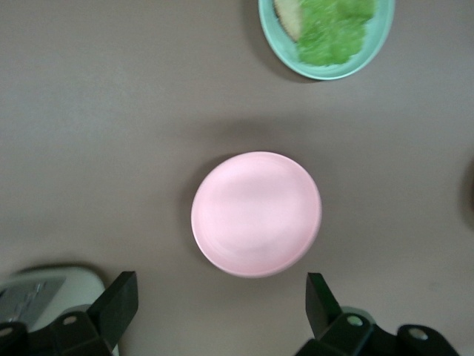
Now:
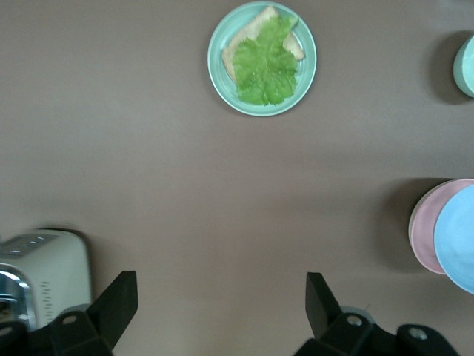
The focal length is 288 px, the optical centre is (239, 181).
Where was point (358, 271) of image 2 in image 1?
[424, 249]
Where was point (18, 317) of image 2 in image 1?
out of view
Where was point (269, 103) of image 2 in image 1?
[333, 62]
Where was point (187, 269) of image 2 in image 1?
[240, 284]
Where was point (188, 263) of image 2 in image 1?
[241, 277]
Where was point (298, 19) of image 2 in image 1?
out of view
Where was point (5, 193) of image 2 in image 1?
out of view
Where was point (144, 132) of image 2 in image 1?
[170, 114]
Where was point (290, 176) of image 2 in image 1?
[356, 152]
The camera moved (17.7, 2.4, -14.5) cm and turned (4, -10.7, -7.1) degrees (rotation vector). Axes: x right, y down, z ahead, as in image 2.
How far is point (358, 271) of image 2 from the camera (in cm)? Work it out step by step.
In image 1: (424, 249)
Lens distortion: small
Without the rotation = (424, 249) rotated by (-4, 10.7, 7.1) degrees = (504, 314)
Parallax in x = 504 − 358 = 146 px
Pixels from centre = 504 − 239 = 265 px
Depth = (focal length × move right − pixels from centre × move ahead) / parallax = (288 × 17.7 − 265 × (-14.5)) / 146 = (5097.6 − (-3842.5)) / 146 = 8940.1 / 146 = 61.2 cm
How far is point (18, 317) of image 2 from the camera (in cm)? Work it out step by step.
In image 1: out of view, so can't triangulate
Estimated depth ≈ 43.6 cm
